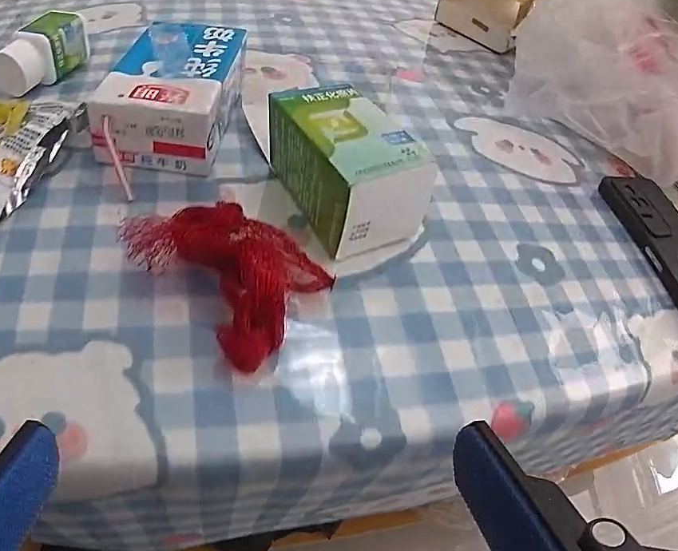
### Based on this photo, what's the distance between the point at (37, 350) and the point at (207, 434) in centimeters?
Approx. 7.6 centimetres

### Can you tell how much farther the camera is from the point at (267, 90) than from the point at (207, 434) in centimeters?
Approx. 15.3 centimetres

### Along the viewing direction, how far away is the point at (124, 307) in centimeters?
Approx. 18.7 centimetres

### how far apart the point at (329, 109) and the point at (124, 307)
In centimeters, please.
Approx. 12.9 centimetres

